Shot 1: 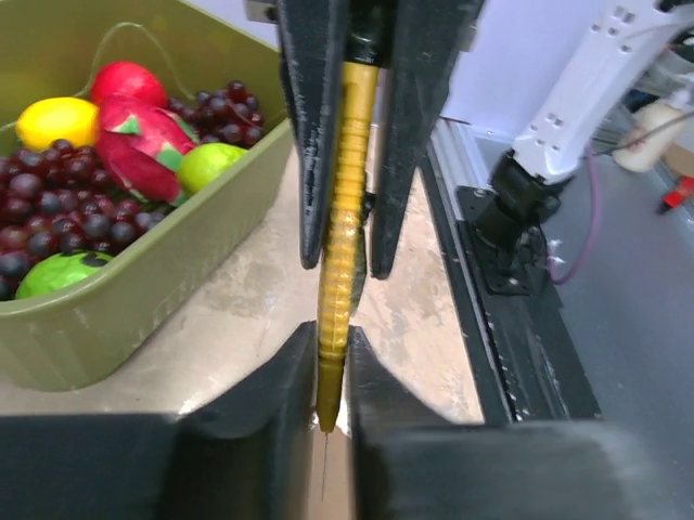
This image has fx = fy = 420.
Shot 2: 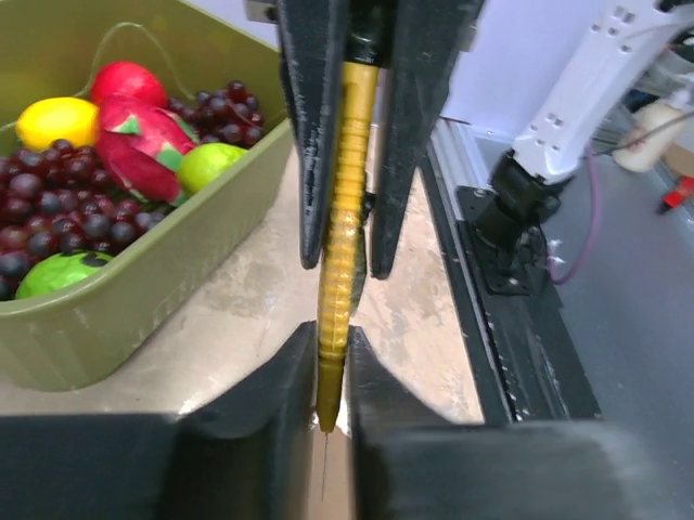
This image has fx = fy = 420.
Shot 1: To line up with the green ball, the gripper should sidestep left.
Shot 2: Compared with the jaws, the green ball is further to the left in the image.
